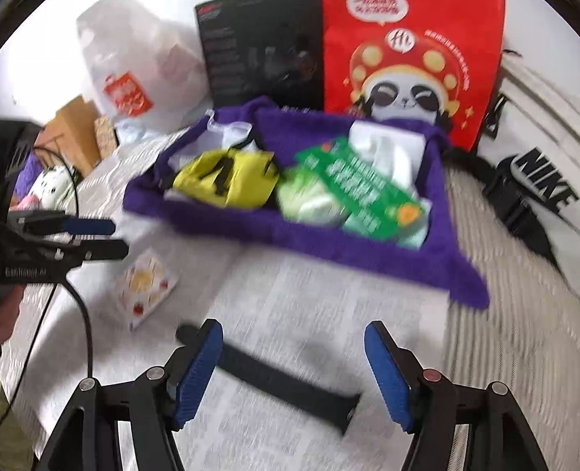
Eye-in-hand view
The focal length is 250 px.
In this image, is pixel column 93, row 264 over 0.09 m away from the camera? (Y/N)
Y
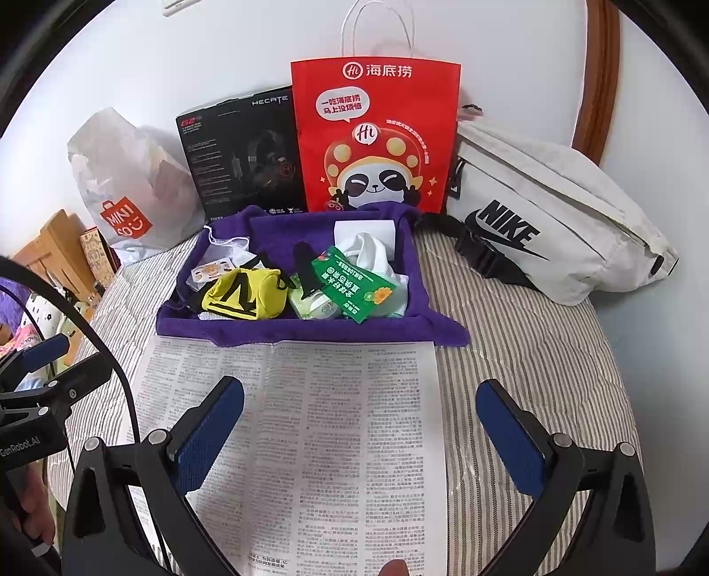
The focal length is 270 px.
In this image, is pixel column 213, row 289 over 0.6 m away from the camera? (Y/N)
N
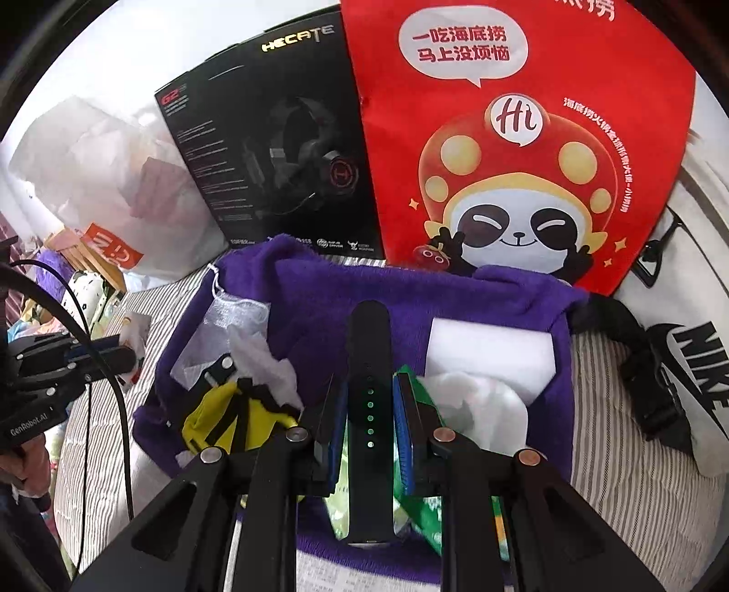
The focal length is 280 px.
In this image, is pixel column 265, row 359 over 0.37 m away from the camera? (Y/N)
N
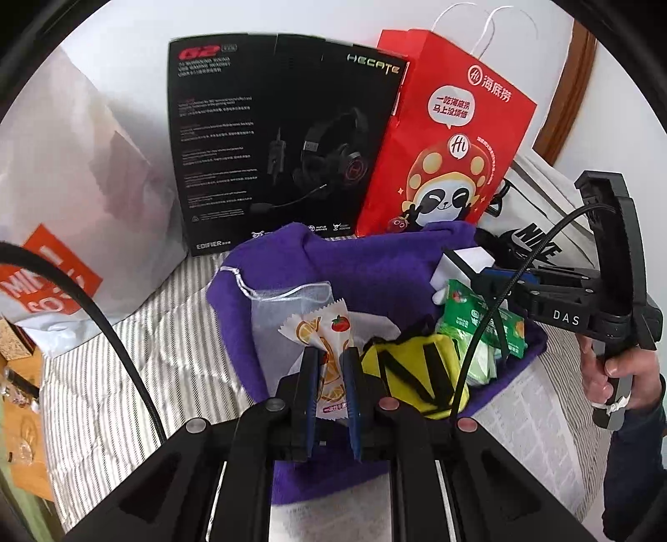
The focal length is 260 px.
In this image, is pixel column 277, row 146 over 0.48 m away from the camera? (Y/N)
N
